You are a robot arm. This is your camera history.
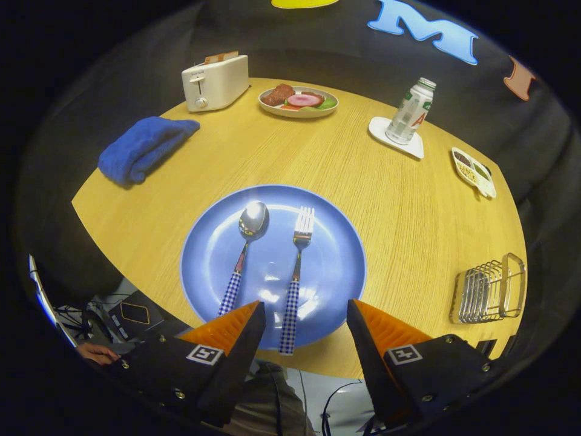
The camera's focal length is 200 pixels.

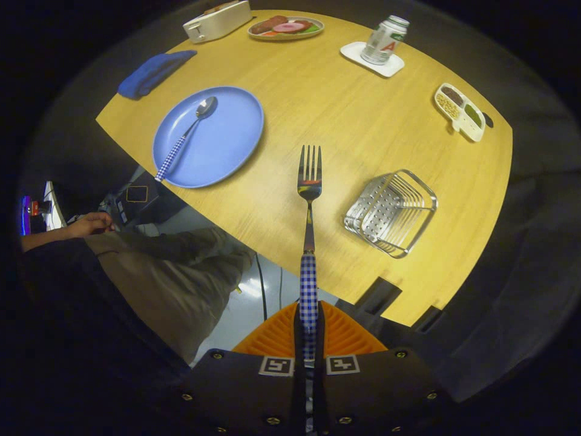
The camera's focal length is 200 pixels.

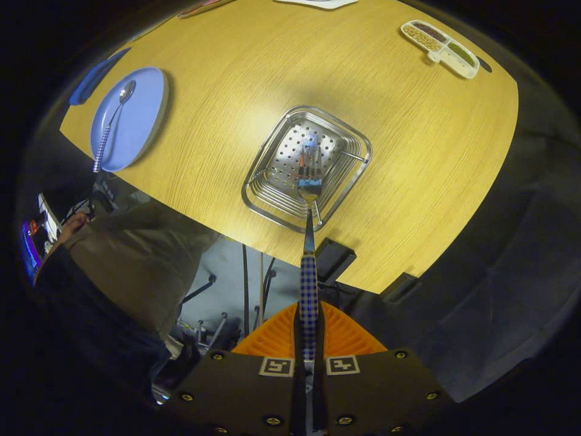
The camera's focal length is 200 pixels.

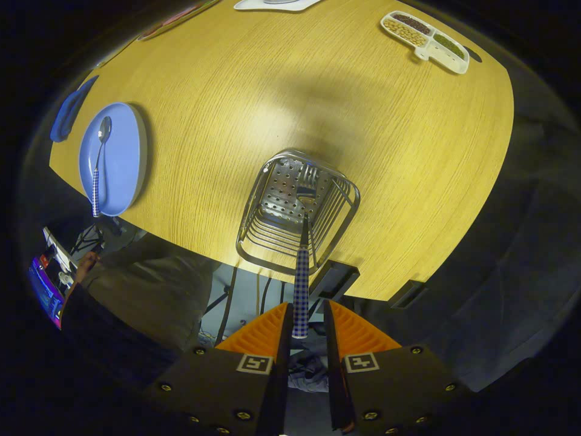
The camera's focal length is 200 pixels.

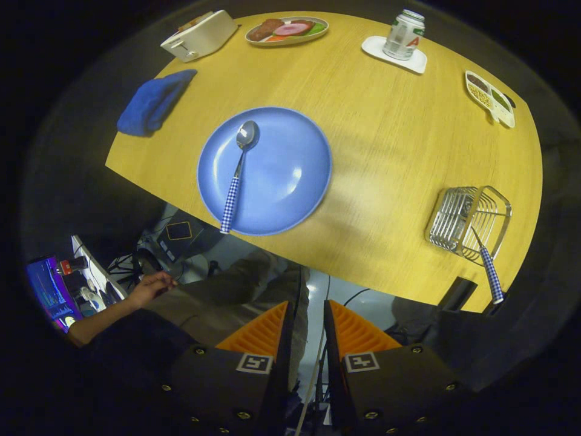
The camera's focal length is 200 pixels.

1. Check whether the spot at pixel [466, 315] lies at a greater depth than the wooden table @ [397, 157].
Yes.
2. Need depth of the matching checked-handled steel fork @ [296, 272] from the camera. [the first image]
Around 201mm.
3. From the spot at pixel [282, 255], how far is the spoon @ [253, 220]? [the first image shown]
Around 58mm.
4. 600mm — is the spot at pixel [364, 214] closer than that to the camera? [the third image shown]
Yes.
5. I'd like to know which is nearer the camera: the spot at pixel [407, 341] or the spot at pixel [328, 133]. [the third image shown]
The spot at pixel [328, 133].
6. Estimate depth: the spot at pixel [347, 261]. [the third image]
Around 282mm.
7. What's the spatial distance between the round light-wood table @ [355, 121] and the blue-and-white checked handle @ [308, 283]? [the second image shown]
Around 308mm.
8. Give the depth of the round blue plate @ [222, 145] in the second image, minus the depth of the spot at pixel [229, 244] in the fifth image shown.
-875mm.
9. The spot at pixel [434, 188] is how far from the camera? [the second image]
Around 291mm.
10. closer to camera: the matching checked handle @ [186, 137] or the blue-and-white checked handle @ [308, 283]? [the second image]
The blue-and-white checked handle.
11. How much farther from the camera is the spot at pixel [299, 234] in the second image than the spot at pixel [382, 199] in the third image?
50mm.
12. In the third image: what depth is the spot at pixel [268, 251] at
Around 298mm.
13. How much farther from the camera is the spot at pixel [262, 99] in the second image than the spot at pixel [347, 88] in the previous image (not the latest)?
113mm.
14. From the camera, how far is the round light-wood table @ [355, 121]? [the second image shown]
Around 291mm.
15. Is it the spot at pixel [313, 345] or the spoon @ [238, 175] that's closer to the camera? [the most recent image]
The spoon @ [238, 175].
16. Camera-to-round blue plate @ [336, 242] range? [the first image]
Around 225mm.
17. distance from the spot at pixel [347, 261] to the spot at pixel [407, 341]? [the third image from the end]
Around 538mm.
